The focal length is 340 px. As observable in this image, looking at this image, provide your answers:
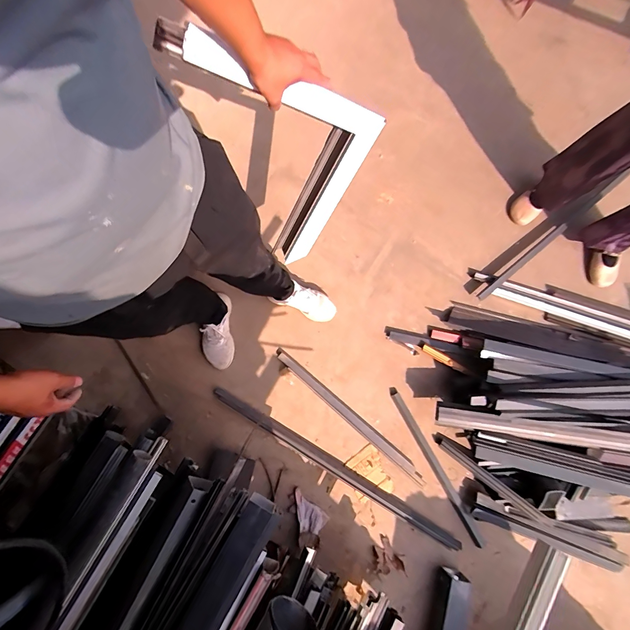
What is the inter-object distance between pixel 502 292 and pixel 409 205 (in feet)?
1.801

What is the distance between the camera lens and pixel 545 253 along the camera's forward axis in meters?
1.453

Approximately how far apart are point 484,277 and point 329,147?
0.919 m

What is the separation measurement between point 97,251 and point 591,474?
4.969 feet

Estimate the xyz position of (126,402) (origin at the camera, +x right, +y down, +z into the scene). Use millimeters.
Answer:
(-718, 334, 1302)

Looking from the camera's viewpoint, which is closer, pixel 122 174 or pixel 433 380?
pixel 122 174

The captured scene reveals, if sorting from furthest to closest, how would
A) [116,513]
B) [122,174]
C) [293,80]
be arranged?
[116,513]
[293,80]
[122,174]

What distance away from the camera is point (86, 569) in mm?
854

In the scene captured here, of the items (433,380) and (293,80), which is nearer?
(293,80)

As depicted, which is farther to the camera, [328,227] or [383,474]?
[328,227]

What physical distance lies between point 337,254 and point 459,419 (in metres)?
0.783

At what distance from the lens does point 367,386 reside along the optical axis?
4.352 ft

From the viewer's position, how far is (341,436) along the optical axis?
1286 mm

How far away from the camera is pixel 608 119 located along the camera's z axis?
3.382 feet

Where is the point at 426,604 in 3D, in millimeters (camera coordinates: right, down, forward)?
(385, 997, 1176)

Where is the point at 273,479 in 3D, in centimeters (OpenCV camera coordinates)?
(-15.3, 61.1, 126.7)

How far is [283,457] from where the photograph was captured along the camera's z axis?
50.12 inches

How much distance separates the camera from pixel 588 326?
139.1 centimetres

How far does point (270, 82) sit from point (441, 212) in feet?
3.965

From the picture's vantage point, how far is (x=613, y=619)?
4.059ft

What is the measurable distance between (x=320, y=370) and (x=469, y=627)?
104.8 centimetres

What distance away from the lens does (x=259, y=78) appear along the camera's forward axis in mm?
549

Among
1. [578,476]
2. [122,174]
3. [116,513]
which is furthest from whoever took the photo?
[578,476]
